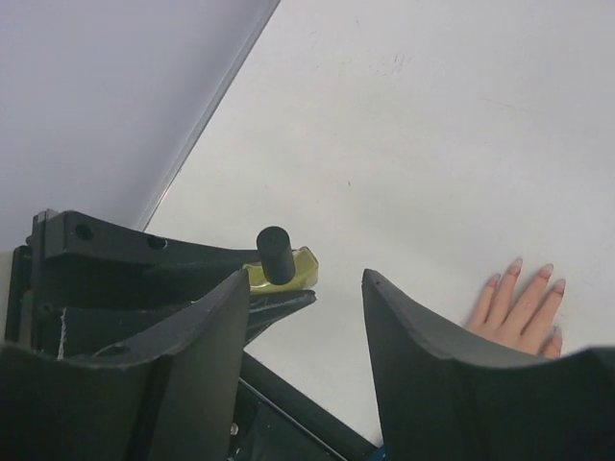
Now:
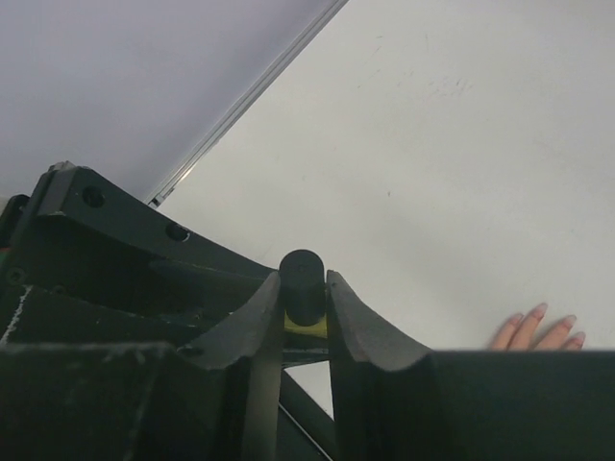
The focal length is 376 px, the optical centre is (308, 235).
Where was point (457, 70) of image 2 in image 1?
[394, 46]
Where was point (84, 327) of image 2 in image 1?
moved
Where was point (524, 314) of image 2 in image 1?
[501, 273]
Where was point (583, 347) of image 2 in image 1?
[566, 293]
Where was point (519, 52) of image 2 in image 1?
[450, 14]
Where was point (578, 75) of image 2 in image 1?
[511, 24]
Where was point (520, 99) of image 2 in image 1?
[459, 60]
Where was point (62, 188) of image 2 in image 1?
moved
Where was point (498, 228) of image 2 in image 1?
[461, 192]
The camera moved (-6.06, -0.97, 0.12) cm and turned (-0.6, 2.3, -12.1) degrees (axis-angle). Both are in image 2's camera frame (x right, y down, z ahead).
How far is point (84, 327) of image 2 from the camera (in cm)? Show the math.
In image 1: it moved, so can't triangulate
Depth ≈ 11.4 cm
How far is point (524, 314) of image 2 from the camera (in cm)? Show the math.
In image 1: (501, 273)
Lens distortion: small
Without the rotation = (501, 273) rotated by (0.6, -2.3, 12.1) degrees = (471, 306)
Disparity in x = 471 - 524 = -53 px
Pixels from centre = 471 - 308 = 163 px
Depth = (focal length * move right - pixels from centre * move ahead) / disparity = (376 * (-6.06) - 163 * 0.12) / (-53) = (-2278.56 - 19.56) / (-53) = -2298.12 / (-53) = 43.4 cm
